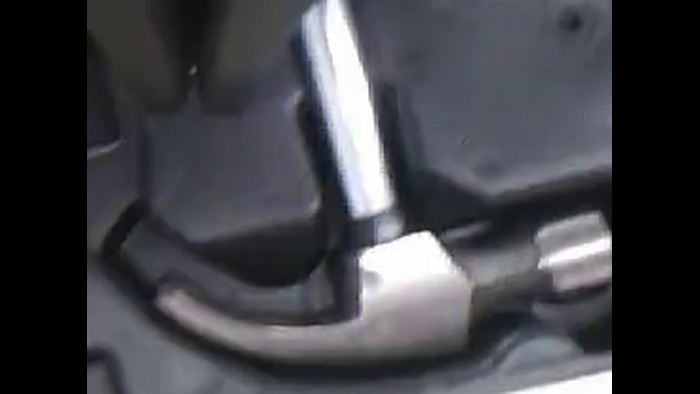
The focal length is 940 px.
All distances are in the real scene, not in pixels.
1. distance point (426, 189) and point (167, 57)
Approximately 3.9 inches.
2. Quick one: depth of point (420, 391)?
Approximately 7.4 inches.
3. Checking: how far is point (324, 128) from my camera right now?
Approximately 7.4 inches.
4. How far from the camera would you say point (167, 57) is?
Approximately 3.9 inches.
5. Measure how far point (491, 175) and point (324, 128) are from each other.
Approximately 1.3 inches.
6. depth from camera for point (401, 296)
Approximately 7.3 inches.
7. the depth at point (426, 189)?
Approximately 7.5 inches.
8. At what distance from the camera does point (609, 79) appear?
Approximately 7.5 inches.
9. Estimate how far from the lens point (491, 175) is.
Approximately 7.4 inches.
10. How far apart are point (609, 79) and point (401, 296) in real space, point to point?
Approximately 2.2 inches.
